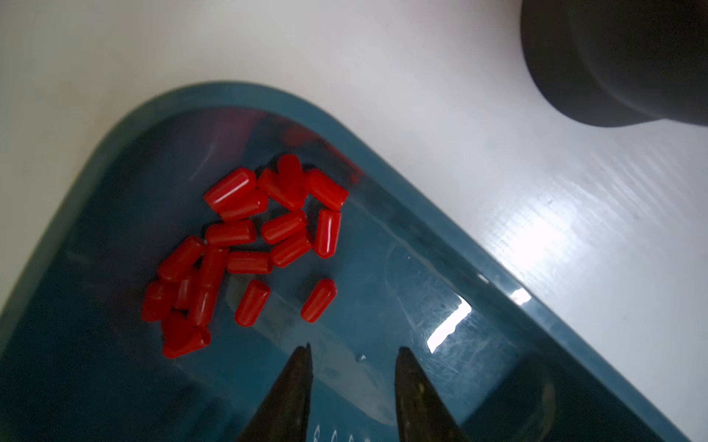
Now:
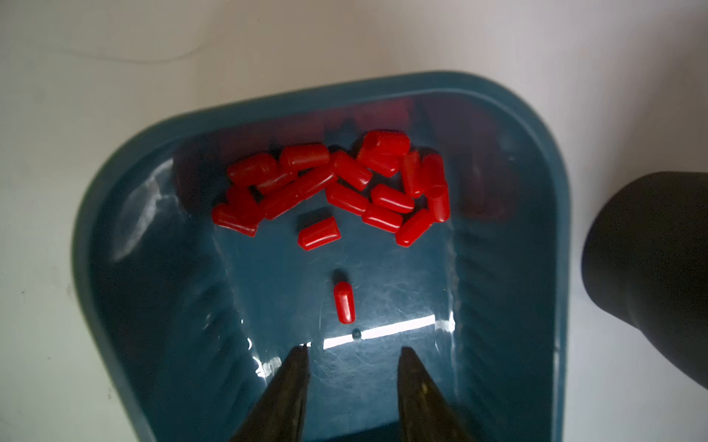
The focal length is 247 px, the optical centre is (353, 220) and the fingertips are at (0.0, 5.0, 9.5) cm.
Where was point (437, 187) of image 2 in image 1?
[306, 180]
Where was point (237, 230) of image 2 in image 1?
[192, 350]
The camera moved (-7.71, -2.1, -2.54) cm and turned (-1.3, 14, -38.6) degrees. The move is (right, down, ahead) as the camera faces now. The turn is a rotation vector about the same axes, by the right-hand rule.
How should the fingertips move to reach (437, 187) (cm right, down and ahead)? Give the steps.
Same point in image 1: (306, 180)
Lens distortion: small
Corrected for the turn = (306, 180) rotated by (1.3, -14, 38.6) degrees = (285, 129)
Disparity in x = 285 - 437 = -152 px
Pixels from centre = 285 - 353 = -68 px
Depth = (focal length × move right - pixels from centre × move ahead) / disparity = (247 × (-7.71) - (-68) × (-2.54)) / (-152) = (-1904.37 - 172.72) / (-152) = -2077.09 / (-152) = 13.7 cm
Right of the camera = (x - centre x) × depth / focal length = (437 - 353) × 13.7 / 247 = 4.7 cm
Down from the camera = (y - centre y) × depth / focal length = (187 - 220) × 13.7 / 247 = -1.8 cm
From the fingertips = (right, down, depth) - fingertips = (4.7, -1.8, 13.7) - (0.0, 5.0, 9.5) = (4.7, -6.8, 4.2) cm
Would the fingertips close on that exact spot? no
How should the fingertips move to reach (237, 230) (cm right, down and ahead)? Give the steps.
Same point in image 1: (192, 350)
Lens distortion: small
Corrected for the turn = (192, 350) rotated by (1.3, -14, 38.6) degrees = (30, 192)
Disparity in x = 30 - 237 = -207 px
Pixels from centre = 30 - 353 = -323 px
Depth = (focal length × move right - pixels from centre × move ahead) / disparity = (247 × (-7.71) - (-323) × (-2.54)) / (-207) = (-1904.37 - 820.42) / (-207) = -2724.79 / (-207) = 13.2 cm
Right of the camera = (x - centre x) × depth / focal length = (237 - 353) × 13.2 / 247 = -6.2 cm
Down from the camera = (y - centre y) × depth / focal length = (230 - 220) × 13.2 / 247 = 0.5 cm
From the fingertips = (right, down, depth) - fingertips = (-6.2, 0.5, 13.2) - (0.0, 5.0, 9.5) = (-6.2, -4.5, 3.7) cm
Would the fingertips close on that exact spot? no
